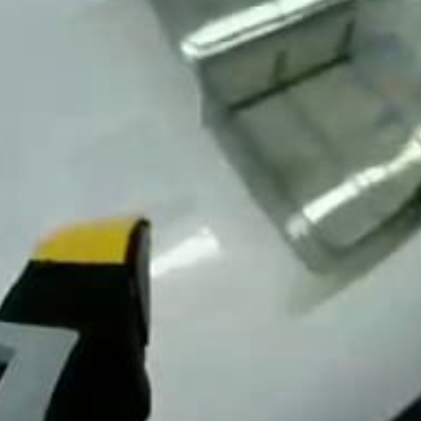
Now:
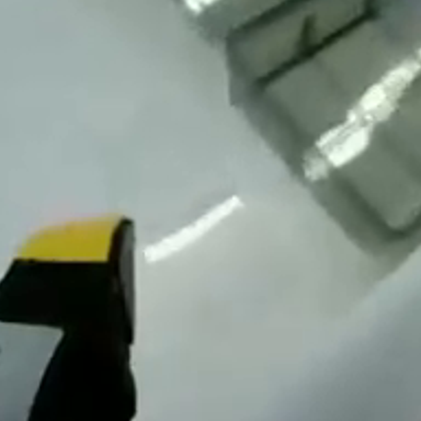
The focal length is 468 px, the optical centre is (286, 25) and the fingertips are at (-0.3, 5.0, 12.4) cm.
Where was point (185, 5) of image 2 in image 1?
[171, 34]
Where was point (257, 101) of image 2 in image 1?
[227, 126]
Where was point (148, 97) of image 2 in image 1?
[128, 113]
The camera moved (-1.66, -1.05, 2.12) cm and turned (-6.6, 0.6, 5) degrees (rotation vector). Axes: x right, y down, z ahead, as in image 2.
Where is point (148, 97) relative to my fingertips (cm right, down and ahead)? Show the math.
Same point in image 1: (128, 113)
Lens distortion: too large to triangulate
Depth ≈ 23.9 cm
Right of the camera ≈ -7.4 cm
Down from the camera ≈ 3.8 cm
From the fingertips = (right, down, depth) − fingertips = (-7.4, 3.8, 23.9) − (-0.3, 5.0, 12.4) = (-7.1, -1.2, 11.5) cm
Between the fingers? no
